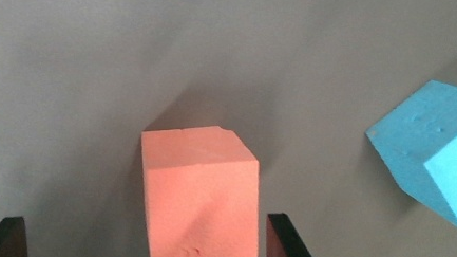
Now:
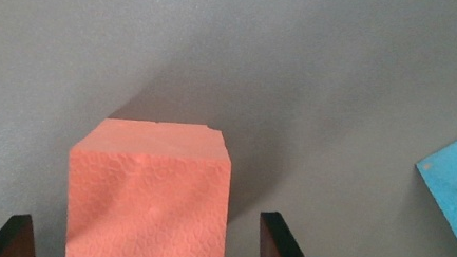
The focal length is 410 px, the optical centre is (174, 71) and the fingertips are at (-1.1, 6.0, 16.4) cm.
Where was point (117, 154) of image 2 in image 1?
[179, 167]
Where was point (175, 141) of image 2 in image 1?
[209, 146]
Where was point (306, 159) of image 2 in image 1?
[291, 139]
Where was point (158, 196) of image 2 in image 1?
[210, 190]
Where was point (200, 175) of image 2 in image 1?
[237, 172]
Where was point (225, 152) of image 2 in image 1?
[249, 152]
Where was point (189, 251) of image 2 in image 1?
[235, 223]
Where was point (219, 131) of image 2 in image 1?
[231, 131]
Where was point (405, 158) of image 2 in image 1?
[357, 128]
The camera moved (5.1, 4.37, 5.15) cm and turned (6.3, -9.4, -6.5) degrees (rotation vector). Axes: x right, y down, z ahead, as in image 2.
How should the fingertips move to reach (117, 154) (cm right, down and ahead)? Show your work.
In image 1: (179, 167)
Lens distortion: small
Without the rotation = (179, 167) rotated by (-6.3, 9.4, 6.5) degrees = (234, 222)
Disparity in x = 234 - 117 = 117 px
Pixels from centre = 234 - 174 = 60 px
Depth = (focal length × move right - pixels from centre × move ahead) / disparity = (410 × 5.1 - 60 × 5.15) / 117 = (2091 - 309) / 117 = 1782 / 117 = 15.2 cm
Right of the camera = (x - centre x) × depth / focal length = (117 - 174) × 15.2 / 410 = -2.1 cm
Down from the camera = (y - centre y) × depth / focal length = (154 - 71) × 15.2 / 410 = 3.1 cm
From the fingertips = (right, down, depth) - fingertips = (-2.1, 3.1, 15.2) - (-1.1, 6.0, 16.4) = (-1.0, -2.9, -1.2) cm
Between the fingers? no
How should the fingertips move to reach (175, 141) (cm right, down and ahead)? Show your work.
In image 1: (209, 146)
Lens distortion: small
Without the rotation = (209, 146) rotated by (-6.3, 9.4, 6.5) degrees = (268, 204)
Disparity in x = 268 - 175 = 93 px
Pixels from centre = 268 - 174 = 94 px
Depth = (focal length × move right - pixels from centre × move ahead) / disparity = (410 × 5.1 - 94 × 5.15) / 93 = (2091 - 484.1) / 93 = 1606.9 / 93 = 17.3 cm
Right of the camera = (x - centre x) × depth / focal length = (175 - 174) × 17.3 / 410 = 0.0 cm
Down from the camera = (y - centre y) × depth / focal length = (141 - 71) × 17.3 / 410 = 3.0 cm
From the fingertips = (right, down, depth) - fingertips = (0.0, 3.0, 17.3) - (-1.1, 6.0, 16.4) = (1.1, -3.0, 0.9) cm
Between the fingers? no
